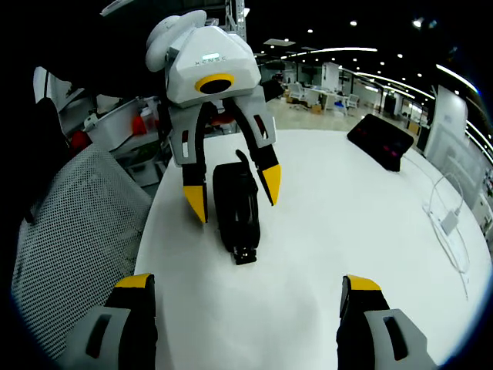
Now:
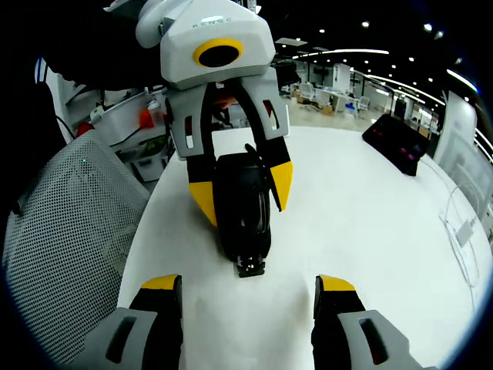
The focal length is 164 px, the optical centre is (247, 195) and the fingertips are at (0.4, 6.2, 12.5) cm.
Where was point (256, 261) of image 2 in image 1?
[249, 250]
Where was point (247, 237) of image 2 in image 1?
[241, 229]
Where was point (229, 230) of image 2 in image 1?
[226, 224]
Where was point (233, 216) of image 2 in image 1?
[228, 213]
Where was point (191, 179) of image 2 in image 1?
[185, 184]
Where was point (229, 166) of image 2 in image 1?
[226, 174]
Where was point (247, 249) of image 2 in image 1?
[242, 240]
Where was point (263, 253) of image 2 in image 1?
[255, 244]
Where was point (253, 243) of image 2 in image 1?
[246, 234]
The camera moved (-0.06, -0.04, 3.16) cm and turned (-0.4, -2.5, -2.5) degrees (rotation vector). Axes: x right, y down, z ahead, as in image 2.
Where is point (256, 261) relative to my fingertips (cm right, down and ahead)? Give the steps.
Match in image 1: (249, 250)
Lens distortion: too large to triangulate
Depth ≈ 14.2 cm
Right of the camera ≈ 0.8 cm
Down from the camera ≈ 6.0 cm
Offset = (right, down, depth) - fingertips = (0.8, 6.0, 14.2) - (0.4, 6.2, 12.5) = (0.4, -0.2, 1.7) cm
Would closing now pinch that exact spot? no
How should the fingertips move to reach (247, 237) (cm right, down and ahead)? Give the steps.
Match in image 1: (241, 229)
Lens distortion: small
Corrected for the turn = (241, 229) rotated by (0.4, 2.5, 2.5) degrees = (247, 228)
Disparity in y = 228 - 237 = -9 px, too small to triangulate
Depth ≈ 13.5 cm
Right of the camera = (x - centre x) × depth / focal length = (247 - 247) × 13.5 / 164 = 0.0 cm
Down from the camera = (y - centre y) × depth / focal length = (237 - 195) × 13.5 / 164 = 3.5 cm
Offset = (right, down, depth) - fingertips = (0.0, 3.5, 13.5) - (0.4, 6.2, 12.5) = (-0.4, -2.7, 1.0) cm
Would closing now pinch that exact spot? no
